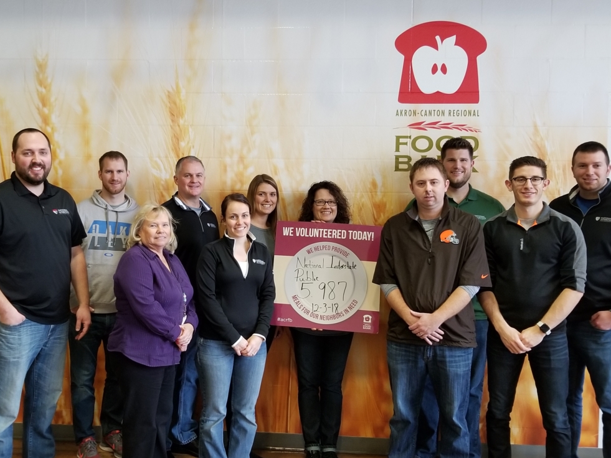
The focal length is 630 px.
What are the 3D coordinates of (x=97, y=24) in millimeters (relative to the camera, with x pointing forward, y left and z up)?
(3905, 1335, 1314)

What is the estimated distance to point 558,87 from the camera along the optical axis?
388cm

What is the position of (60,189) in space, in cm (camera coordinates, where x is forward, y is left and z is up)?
(317, 127, 20)

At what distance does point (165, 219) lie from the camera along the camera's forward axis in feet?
9.98

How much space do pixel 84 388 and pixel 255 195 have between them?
1555 millimetres

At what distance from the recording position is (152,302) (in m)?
2.93

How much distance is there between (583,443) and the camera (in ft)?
13.2

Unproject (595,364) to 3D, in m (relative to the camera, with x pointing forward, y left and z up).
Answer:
(3.35, -1.48, -0.70)

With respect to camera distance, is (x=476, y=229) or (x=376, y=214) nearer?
(x=476, y=229)

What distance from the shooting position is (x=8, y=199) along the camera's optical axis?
292cm

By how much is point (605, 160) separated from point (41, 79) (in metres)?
3.37

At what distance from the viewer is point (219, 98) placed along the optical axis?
12.9 ft

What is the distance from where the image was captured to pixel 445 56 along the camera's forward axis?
3.88 metres

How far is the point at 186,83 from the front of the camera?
155 inches

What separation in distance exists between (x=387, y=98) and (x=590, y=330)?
1.73 m

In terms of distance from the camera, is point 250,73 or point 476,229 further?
point 250,73

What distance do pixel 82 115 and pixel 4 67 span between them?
0.60 meters

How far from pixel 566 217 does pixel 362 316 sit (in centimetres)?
117

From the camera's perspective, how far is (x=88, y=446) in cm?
366

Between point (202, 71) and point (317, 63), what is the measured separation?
0.73m
